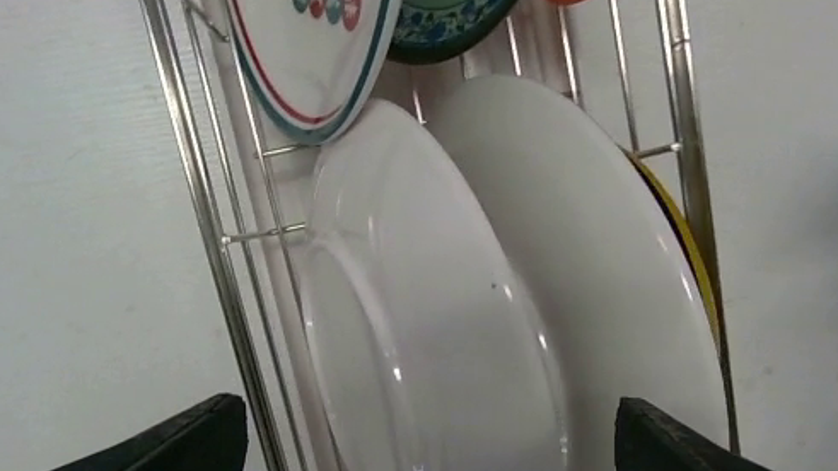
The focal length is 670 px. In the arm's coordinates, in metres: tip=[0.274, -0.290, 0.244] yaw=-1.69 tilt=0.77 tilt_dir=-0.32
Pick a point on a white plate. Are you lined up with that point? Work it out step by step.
White plate: pixel (432, 359)
Where the gripper would land if lowered vertically: (405, 375)
Gap right in the image ≈ 0.007 m
Gap up in the image ≈ 0.006 m
Image right, in the arm's axes = (cos(yaw), sin(yaw)) = (cos(-1.69), sin(-1.69)) = (-0.119, -0.993)
Image up, in the arm's axes = (-sin(yaw), cos(yaw)) = (0.993, -0.119)
Move = gap right × image right + gap up × image up = 0.007 × (-0.119, -0.993) + 0.006 × (0.993, -0.119) = (0.005, -0.008) m
New position = tip + move = (0.274, -0.290) + (0.005, -0.008) = (0.279, -0.298) m
Distance to move = √(0.005² + (-0.008)²) = 0.009 m
Lined up (within 0.02 m)? 0.009 < 0.02, so yes
